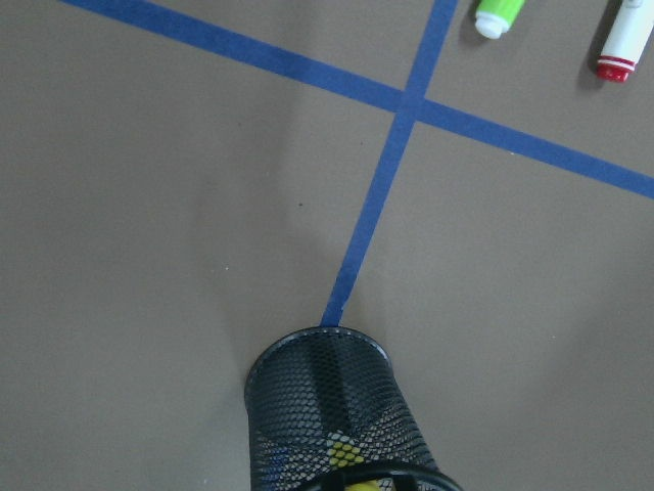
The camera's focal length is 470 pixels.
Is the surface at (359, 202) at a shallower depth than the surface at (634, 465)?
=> yep
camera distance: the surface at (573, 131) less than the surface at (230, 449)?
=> yep
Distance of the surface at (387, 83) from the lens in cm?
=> 20 cm
